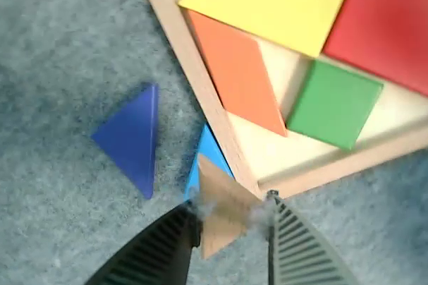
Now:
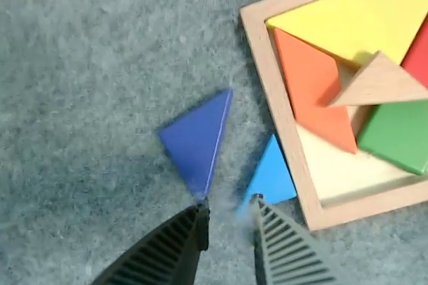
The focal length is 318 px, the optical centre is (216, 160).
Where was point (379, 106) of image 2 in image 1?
[305, 88]
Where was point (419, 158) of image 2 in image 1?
[345, 135]
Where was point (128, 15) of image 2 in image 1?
[26, 6]
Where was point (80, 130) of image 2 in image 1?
[11, 138]
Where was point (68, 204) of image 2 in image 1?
[22, 206]
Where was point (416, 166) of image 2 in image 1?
[344, 142]
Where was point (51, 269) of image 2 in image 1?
[26, 261]
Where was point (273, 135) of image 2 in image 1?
[205, 125]
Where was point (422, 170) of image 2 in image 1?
[350, 146]
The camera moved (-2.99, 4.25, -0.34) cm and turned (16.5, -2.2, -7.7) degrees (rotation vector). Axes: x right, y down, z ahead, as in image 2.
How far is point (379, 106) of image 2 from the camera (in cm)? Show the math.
Match in image 1: (305, 88)
Lens distortion: small
With the camera's turn undone = (305, 88) rotated by (-16.5, 2.2, 7.7) degrees = (319, 194)
Disparity in y = 194 − 106 = 88 px
Pixels from centre = 194 − 160 = 34 px
Depth = (focal length × move down − pixels from centre × move ahead) ÷ disparity = (318 × 4.25 − 34 × (-0.34)) ÷ 88 = (1351.5 − (-11.56)) ÷ 88 = 1363.06 ÷ 88 = 15.5 cm
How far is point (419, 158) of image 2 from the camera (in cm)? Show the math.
Match in image 1: (345, 135)
Lens distortion: small
With the camera's turn undone = (345, 135) rotated by (-16.5, 2.2, 7.7) degrees = (359, 247)
Disparity in y = 247 − 158 = 89 px
Pixels from centre = 247 − 160 = 87 px
Depth = (focal length × move down − pixels from centre × move ahead) ÷ disparity = (318 × 4.25 − 87 × (-0.34)) ÷ 89 = (1351.5 − (-29.58)) ÷ 89 = 1381.08 ÷ 89 = 15.5 cm
